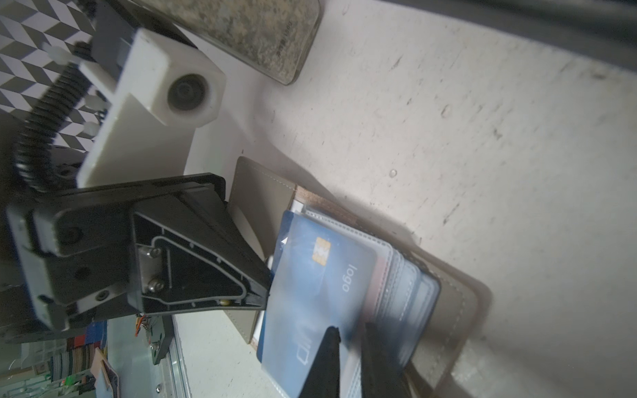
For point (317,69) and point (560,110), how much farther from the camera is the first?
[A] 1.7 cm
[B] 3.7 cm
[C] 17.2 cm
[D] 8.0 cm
D

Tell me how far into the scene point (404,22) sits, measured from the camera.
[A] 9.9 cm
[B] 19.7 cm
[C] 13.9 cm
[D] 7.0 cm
A

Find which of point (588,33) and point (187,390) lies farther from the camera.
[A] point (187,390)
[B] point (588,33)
A

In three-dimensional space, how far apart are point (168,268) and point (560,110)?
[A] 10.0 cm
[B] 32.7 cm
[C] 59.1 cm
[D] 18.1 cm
D

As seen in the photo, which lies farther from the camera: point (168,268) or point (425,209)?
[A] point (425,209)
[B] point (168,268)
B

